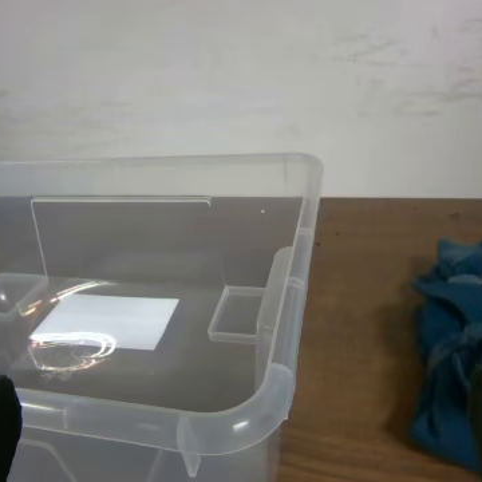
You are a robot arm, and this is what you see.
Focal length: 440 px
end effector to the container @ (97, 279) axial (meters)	0.34
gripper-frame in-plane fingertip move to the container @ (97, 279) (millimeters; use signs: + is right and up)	-141, -164
